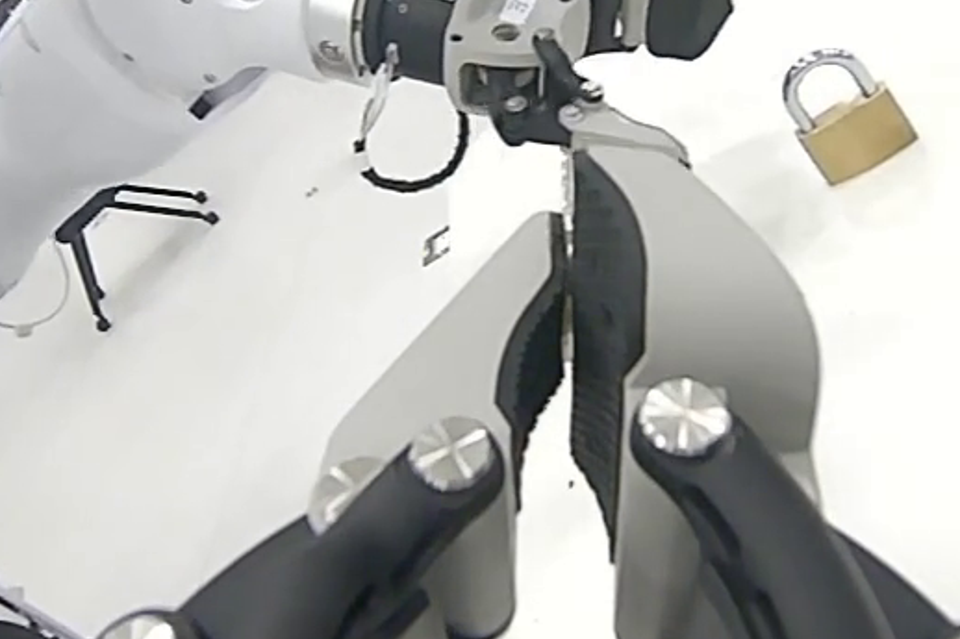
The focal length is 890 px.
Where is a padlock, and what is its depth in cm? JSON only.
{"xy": [864, 130], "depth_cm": 39.1}
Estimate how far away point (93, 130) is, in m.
0.454
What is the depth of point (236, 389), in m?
2.621
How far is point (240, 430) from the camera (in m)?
2.435
